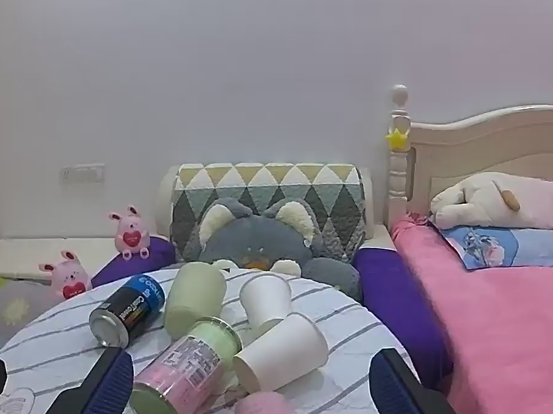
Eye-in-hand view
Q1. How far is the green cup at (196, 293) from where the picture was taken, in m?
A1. 0.488 m

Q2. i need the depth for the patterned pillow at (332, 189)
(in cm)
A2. 121.8 cm

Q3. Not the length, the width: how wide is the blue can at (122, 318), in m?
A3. 0.063 m

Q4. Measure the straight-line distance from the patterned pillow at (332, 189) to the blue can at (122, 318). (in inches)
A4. 36.6 in

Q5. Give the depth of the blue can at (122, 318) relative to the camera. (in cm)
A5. 45.2 cm

